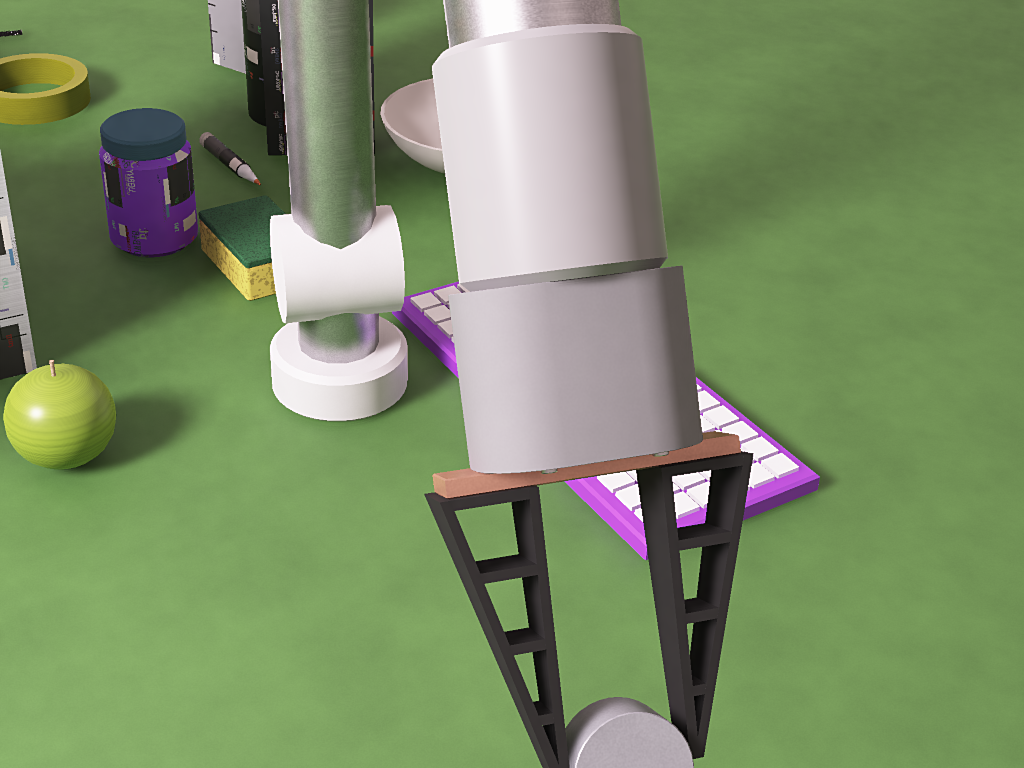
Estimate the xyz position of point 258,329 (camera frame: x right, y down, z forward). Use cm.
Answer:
(-17.5, -3.8, 105.0)

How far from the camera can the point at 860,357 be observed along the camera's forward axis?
1.051 m

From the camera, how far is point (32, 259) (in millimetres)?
1115

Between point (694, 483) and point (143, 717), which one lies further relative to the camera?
point (694, 483)

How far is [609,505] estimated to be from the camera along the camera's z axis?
88.6 centimetres

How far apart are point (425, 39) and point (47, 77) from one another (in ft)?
1.181

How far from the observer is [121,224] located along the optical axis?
1.107m

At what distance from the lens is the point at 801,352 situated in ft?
3.456

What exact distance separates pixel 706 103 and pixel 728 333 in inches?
15.35

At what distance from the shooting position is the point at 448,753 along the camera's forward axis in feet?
2.444

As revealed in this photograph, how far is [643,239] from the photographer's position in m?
0.434

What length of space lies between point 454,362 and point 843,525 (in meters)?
0.275

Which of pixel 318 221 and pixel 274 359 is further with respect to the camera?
pixel 274 359

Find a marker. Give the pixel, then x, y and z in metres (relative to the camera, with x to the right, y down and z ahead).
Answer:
[227, 157], at (-0.232, -0.185, 1.239)

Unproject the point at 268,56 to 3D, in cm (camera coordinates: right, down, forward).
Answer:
(-19.5, -26.3, 121.9)

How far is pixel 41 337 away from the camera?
103.2cm

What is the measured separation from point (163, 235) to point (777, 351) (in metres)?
0.451

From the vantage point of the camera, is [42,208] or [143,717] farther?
[42,208]
